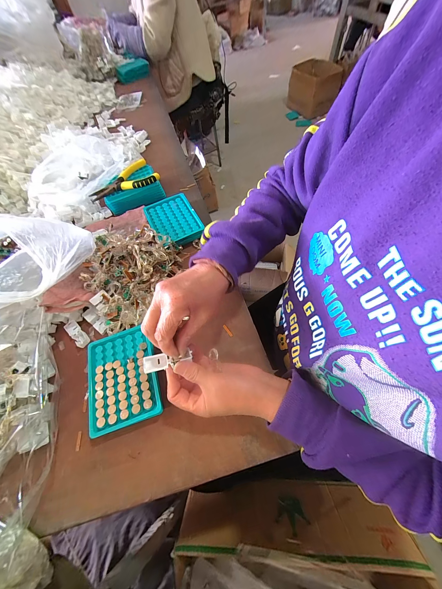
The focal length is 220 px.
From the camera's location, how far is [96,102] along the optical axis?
85.7 centimetres

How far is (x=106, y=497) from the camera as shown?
0.830ft

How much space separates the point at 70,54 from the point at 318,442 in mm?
1592

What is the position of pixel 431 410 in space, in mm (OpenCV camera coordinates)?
(152, 85, 161)

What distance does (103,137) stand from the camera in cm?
71.1

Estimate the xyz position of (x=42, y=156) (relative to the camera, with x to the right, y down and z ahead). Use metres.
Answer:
(-0.523, -0.402, 0.626)

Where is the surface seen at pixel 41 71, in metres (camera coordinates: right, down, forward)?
(-0.661, -0.816, 0.788)

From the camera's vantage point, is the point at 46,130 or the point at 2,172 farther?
the point at 46,130

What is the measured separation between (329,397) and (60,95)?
48.72 inches

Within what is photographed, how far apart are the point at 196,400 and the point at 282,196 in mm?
295

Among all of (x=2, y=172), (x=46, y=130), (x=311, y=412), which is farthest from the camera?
(x=46, y=130)

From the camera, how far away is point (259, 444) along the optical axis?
262 millimetres

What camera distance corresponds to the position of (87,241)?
14.00 inches

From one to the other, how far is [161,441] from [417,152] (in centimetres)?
37.8

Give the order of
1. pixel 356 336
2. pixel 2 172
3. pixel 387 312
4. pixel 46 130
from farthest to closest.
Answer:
pixel 46 130
pixel 2 172
pixel 356 336
pixel 387 312

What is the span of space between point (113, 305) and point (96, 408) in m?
0.149

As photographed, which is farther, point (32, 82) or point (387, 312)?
point (32, 82)

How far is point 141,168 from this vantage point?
0.526 m

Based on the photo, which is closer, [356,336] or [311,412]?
[356,336]

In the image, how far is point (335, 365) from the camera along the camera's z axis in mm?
213

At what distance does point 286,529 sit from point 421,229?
1.768 feet

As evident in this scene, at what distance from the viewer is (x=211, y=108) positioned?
59.83 inches

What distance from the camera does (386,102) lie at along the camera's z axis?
0.163 metres
